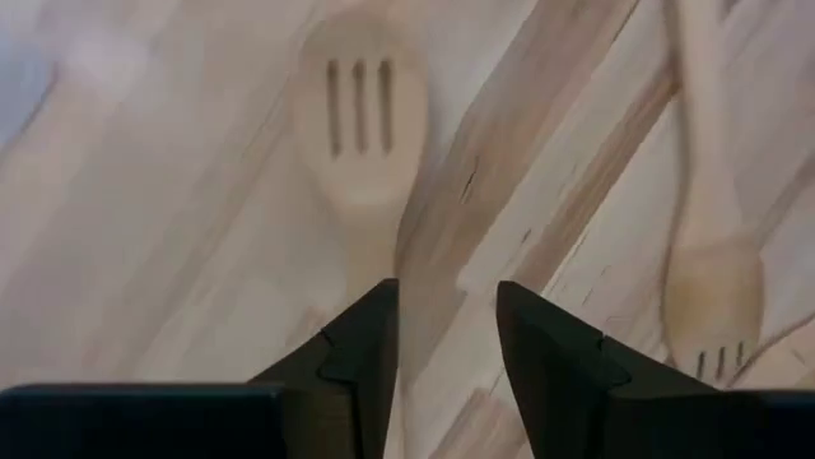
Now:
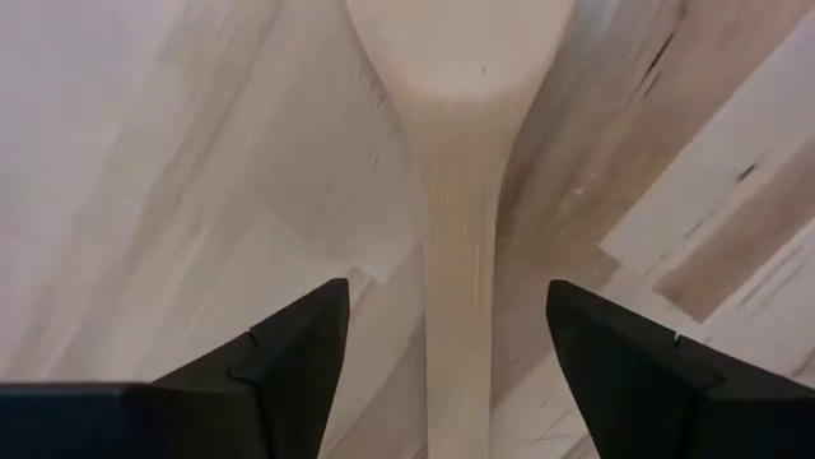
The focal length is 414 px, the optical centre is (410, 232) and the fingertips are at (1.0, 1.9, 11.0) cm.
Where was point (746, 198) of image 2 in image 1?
[528, 251]
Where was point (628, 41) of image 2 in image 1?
[452, 176]
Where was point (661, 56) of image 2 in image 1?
[470, 183]
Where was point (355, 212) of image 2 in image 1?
[310, 272]
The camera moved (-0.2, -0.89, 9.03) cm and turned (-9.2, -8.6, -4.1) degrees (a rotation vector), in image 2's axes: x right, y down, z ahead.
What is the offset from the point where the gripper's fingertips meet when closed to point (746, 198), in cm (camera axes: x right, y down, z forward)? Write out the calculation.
Same point in image 1: (528, 251)
Lens distortion: small
Without the rotation = (528, 251) rotated by (9.2, 8.6, 4.1) degrees = (600, 195)
Parallax in x = 600 - 746 = -146 px
Pixels from centre = 600 - 410 = 190 px
Depth = (focal length * move right - pixels from centre * move ahead) / parallax = (414 * (-0.2) - 190 * 9.03) / (-146) = (-82.8 - 1715.7) / (-146) = -1798.5 / (-146) = 12.3 cm
Right of the camera ~ 10.2 cm
Down from the camera ~ -1.0 cm
Offset = (right, down, depth) - fingertips = (10.2, -1.0, 12.3) - (1.0, 1.9, 11.0) = (9.2, -2.9, 1.3) cm
Would closing now pinch that exact spot? no
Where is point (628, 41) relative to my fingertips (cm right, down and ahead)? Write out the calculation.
Same point in image 1: (452, 176)
Lens distortion: small
Without the rotation = (452, 176) rotated by (9.2, 8.6, 4.1) degrees = (526, 109)
Parallax in x = 526 - 628 = -102 px
Pixels from centre = 526 - 410 = 116 px
Depth = (focal length * move right - pixels from centre * move ahead) / parallax = (414 * (-0.2) - 116 * 9.03) / (-102) = (-82.8 - 1047.48) / (-102) = -1130.28 / (-102) = 11.1 cm
Right of the camera = (x - centre x) * depth / focal length = (628 - 410) * 11.1 / 414 = 5.8 cm
Down from the camera = (y - centre y) * depth / focal length = (41 - 232) * 11.1 / 414 = -5.1 cm
Offset = (right, down, depth) - fingertips = (5.8, -5.1, 11.1) - (1.0, 1.9, 11.0) = (4.8, -7.0, 0.1) cm
Would closing now pinch that exact spot? no
